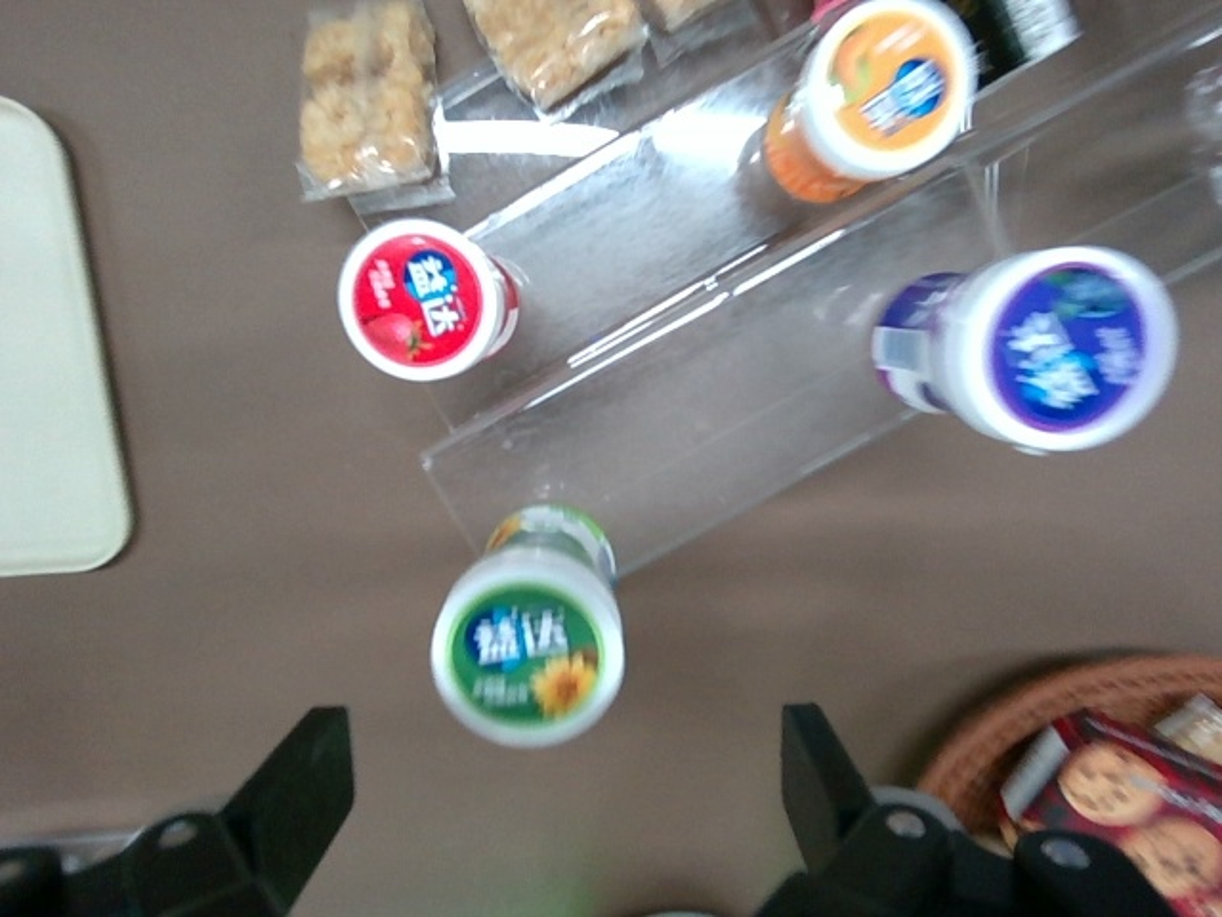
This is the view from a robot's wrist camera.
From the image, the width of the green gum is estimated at 5.3 centimeters.
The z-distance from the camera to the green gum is 20.5 centimeters.
